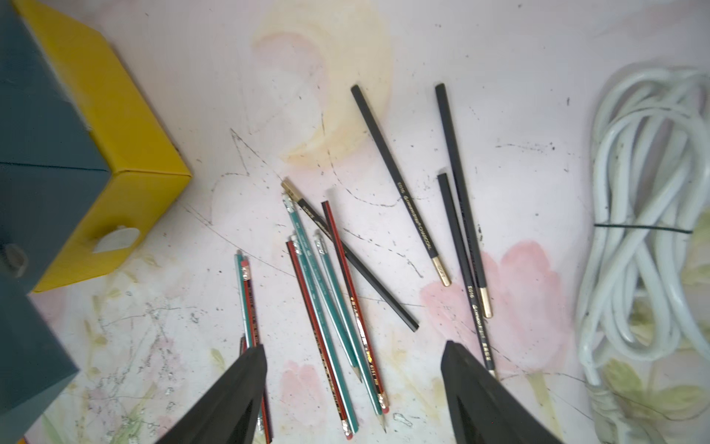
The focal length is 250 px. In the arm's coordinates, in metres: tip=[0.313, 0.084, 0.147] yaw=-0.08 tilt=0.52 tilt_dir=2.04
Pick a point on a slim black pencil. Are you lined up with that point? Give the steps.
Slim black pencil: pixel (442, 178)
Where the gripper would land: (396, 274)
Offset right in the picture ~ 0.038 m
Offset up in the picture ~ 0.077 m
Picture right, in the arm's axes = (cos(yaw), sin(yaw)) = (cos(-0.08), sin(-0.08)) = (0.997, -0.080)
Picture up, in the arm's axes = (-sin(yaw), cos(yaw)) = (0.080, 0.997)
Move = offset right * picture right + offset up * picture up = 0.038 * (0.997, -0.080) + 0.077 * (0.080, 0.997) = (0.044, 0.074) m
New position = tip + move = (0.313, 0.084) + (0.044, 0.074) = (0.357, 0.158) m
Length of the move = sqrt(0.044**2 + 0.074**2) = 0.086 m
Lined up (within 0.02 m)? 0.086 >= 0.02, so no
